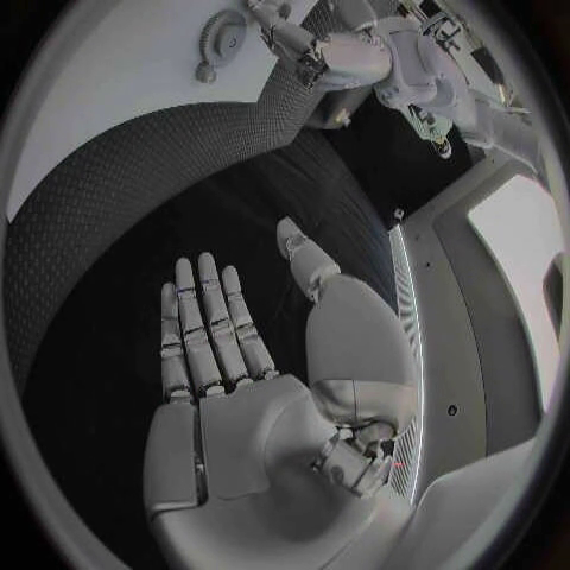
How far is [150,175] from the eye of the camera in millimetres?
157

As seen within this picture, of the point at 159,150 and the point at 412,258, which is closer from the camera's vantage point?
the point at 159,150

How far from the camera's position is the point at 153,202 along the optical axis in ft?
0.645

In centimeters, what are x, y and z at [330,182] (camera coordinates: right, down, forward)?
(57.7, -94.5, 164.7)

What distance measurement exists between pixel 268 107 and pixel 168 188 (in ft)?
0.886

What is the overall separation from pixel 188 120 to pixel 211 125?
57 millimetres

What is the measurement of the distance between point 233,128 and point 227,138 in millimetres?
20

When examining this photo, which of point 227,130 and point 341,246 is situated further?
point 341,246

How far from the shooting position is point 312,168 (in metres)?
1.496

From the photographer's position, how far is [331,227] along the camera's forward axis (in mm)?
1348

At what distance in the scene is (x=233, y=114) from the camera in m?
0.220

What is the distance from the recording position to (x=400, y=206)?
2.426 m

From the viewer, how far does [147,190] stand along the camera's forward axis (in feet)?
0.558

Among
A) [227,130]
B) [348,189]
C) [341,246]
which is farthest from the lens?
[348,189]

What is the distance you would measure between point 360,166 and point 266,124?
2.801 m

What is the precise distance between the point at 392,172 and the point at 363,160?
569 millimetres

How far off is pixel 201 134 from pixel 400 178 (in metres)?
3.337

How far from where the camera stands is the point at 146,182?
159mm

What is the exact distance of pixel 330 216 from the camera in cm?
139.3

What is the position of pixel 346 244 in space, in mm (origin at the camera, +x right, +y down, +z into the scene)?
(620, -305, 1418)

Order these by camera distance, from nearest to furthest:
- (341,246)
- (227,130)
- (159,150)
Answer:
(159,150)
(227,130)
(341,246)

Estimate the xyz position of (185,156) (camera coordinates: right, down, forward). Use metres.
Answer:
(-0.154, -0.166, 0.198)
